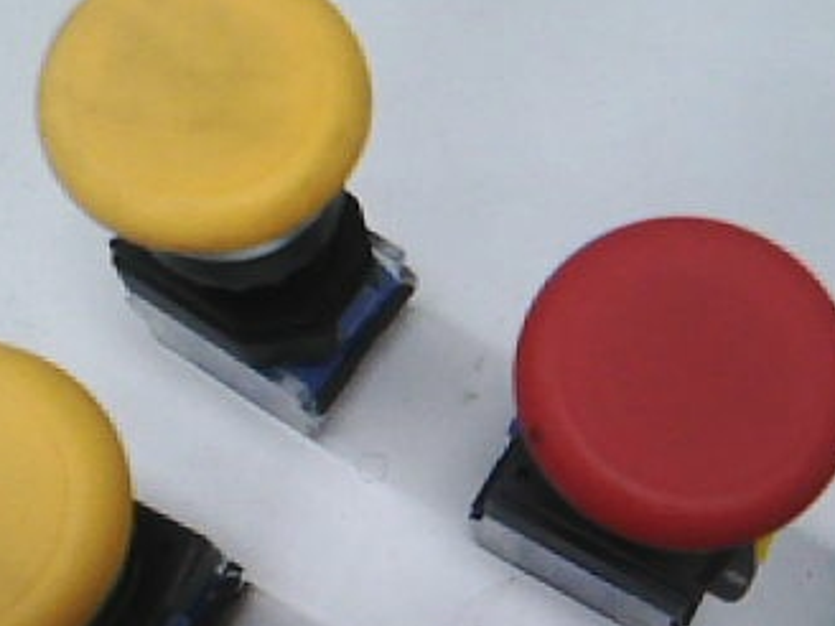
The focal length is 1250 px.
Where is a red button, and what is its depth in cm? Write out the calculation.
Pixel: (683, 357)
Opposite edges: (686, 220), (686, 548)
Size in pixels = 548 − 220 = 328 px
Physical size ≈ 3.7 cm
Distance from the camera = focal length × physical size / size in pixels = 1250 × 3.7 / 328 = 14.1 cm
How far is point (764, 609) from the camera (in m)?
0.20
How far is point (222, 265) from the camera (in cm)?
15.8
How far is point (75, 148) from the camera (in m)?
0.14
